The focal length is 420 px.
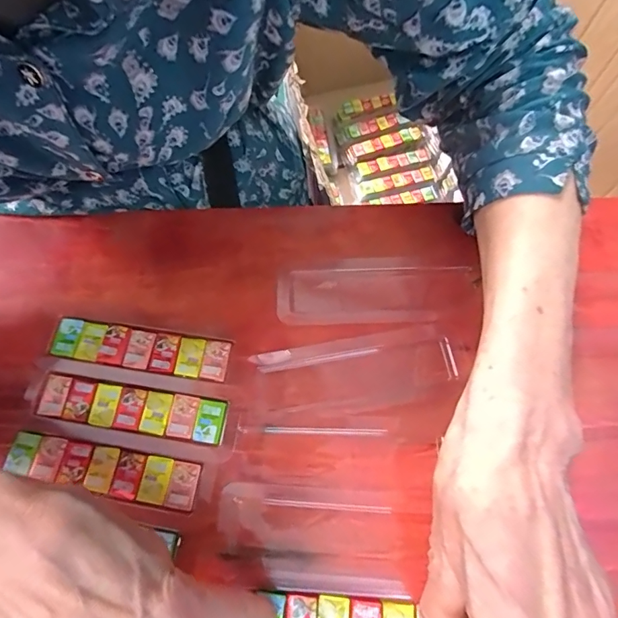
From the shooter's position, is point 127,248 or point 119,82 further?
point 127,248

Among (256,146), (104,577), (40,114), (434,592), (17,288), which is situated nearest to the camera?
(104,577)

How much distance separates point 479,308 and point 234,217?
0.185 m

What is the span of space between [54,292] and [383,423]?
0.803 feet

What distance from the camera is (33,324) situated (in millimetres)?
290

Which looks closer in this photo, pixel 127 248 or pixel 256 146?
pixel 127 248

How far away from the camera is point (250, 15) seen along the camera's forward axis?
20.1 centimetres

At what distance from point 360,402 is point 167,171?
0.700 feet

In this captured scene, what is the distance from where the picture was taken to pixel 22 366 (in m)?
0.280

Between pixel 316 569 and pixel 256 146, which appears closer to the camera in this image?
pixel 316 569

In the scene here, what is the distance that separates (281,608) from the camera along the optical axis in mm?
222

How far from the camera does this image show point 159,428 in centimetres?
25.5

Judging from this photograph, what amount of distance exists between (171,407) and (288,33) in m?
0.226

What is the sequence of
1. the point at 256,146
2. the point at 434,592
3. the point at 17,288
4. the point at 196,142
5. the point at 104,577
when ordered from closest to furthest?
the point at 104,577, the point at 434,592, the point at 196,142, the point at 17,288, the point at 256,146

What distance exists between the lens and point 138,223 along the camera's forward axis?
0.316m

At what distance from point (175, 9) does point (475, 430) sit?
24.1 cm

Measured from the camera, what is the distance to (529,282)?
192 millimetres

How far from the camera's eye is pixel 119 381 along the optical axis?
0.873 ft

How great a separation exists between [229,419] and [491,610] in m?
0.162

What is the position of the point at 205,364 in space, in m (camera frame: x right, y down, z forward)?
(-0.067, 0.036, 0.269)

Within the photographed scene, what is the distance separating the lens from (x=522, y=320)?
0.613 ft

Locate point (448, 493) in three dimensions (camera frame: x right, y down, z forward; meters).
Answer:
(0.056, 0.075, 0.171)

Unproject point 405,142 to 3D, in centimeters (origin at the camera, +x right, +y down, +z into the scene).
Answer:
(16.7, -28.7, 74.5)
